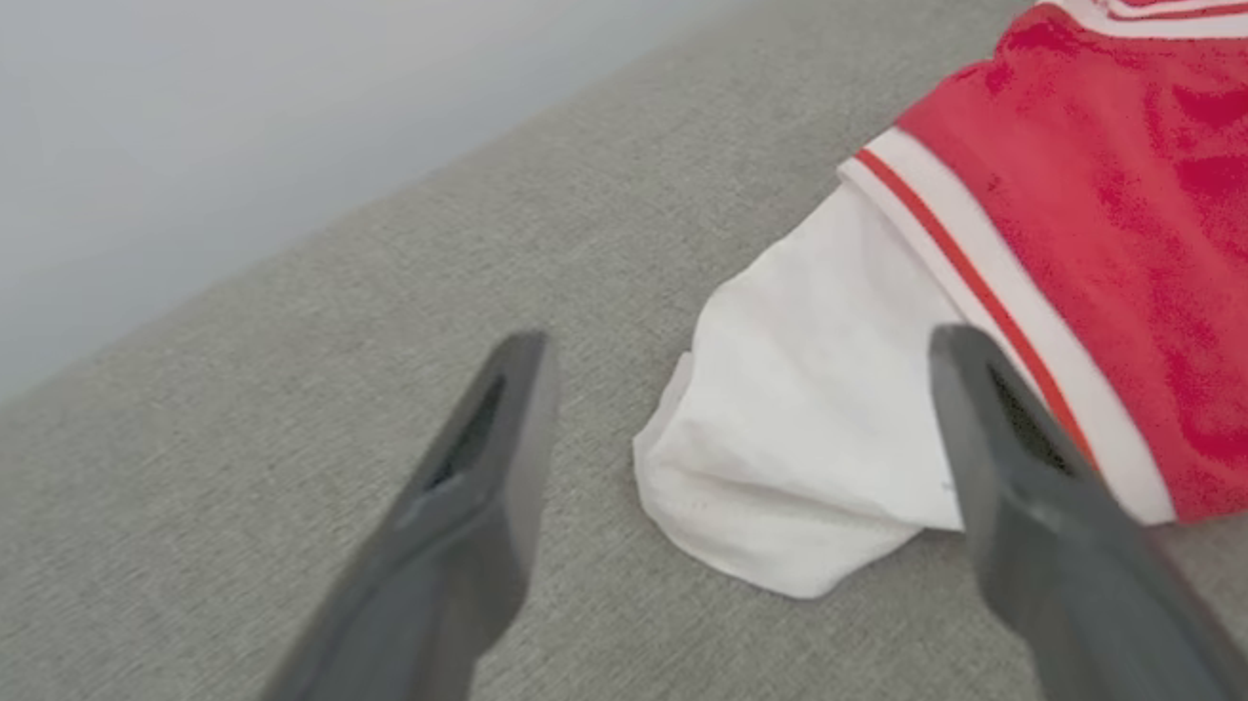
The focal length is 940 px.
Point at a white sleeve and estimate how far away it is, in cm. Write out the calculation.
Pixel: (791, 463)
Edges: (709, 299), (912, 536)
Span in pixels = sqrt((912 - 709)**2 + (536 - 299)**2) = 312 px
Actual span ~ 7.1 cm
Distance = focal length * actual span / span in pixels = 940 * 7.1 / 312 = 21.4 cm
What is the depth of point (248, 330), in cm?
28.9
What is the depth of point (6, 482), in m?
0.258
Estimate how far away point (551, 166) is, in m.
0.334
